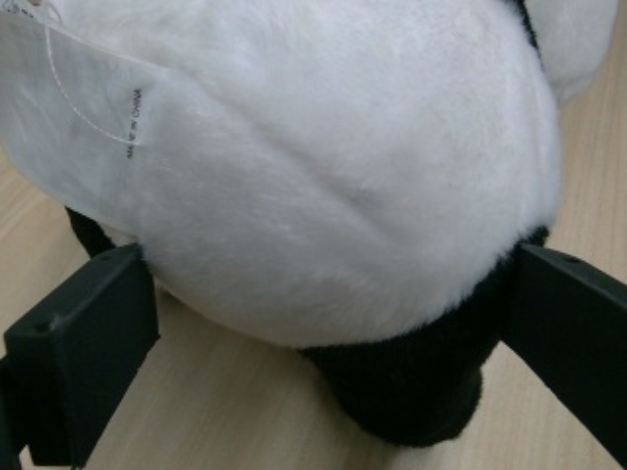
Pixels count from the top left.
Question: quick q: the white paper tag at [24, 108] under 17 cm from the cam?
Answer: Yes

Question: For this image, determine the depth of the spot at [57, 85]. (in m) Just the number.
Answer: 0.080

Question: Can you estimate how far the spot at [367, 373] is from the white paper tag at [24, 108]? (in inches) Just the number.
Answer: 3.8

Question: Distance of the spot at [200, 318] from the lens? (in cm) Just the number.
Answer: 17.1

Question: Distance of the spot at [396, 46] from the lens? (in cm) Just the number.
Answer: 7.6

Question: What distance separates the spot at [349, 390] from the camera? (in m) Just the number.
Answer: 0.123

